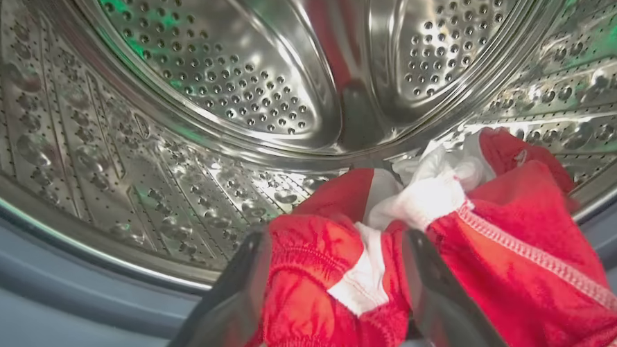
1. what depth is the point at column 83, row 305 at
A rough figure will do.
161 mm
2. Along the viewing direction, how far away is the point at column 23, row 223? A rough figure will do.
167 mm
3. depth of the point at column 55, row 312
A rough figure will do.
150 mm
